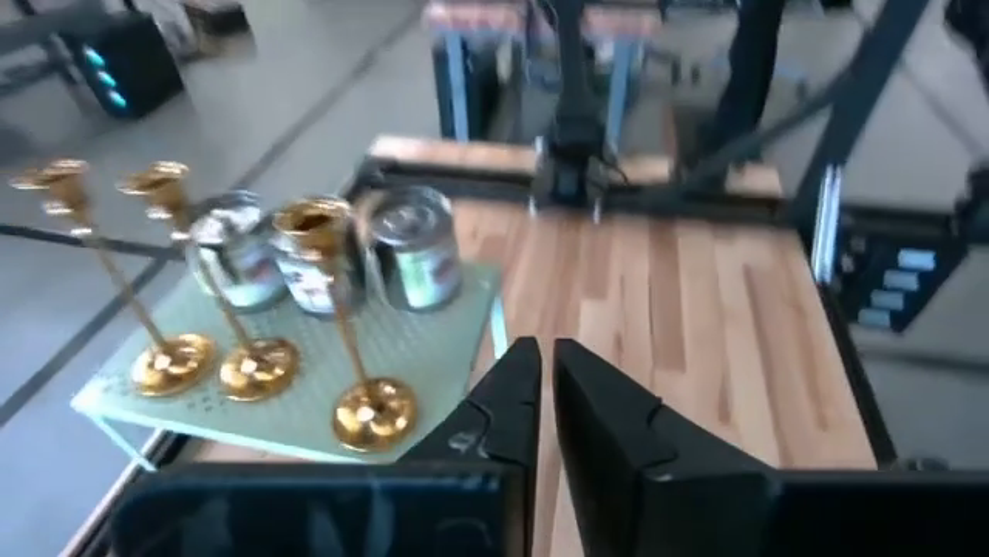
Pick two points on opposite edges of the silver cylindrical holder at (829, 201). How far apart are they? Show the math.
Real size ≈ 16.7 cm
Edges: (820, 283), (833, 165)
Size in pixels = √((833 - 820)² + (283 - 165)²) = 119 px
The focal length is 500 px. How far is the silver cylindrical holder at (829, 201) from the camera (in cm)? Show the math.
Depth = focal length × real size / size in pixels = 500 × 16.7 / 119 = 70.2 cm
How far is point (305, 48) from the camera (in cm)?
368.3
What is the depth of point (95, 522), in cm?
46.7
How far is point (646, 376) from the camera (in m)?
0.597
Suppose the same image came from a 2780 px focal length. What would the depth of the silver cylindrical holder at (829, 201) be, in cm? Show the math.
Depth = focal length × real size / size in pixels = 2780 × 16.7 / 119 = 390.1 cm
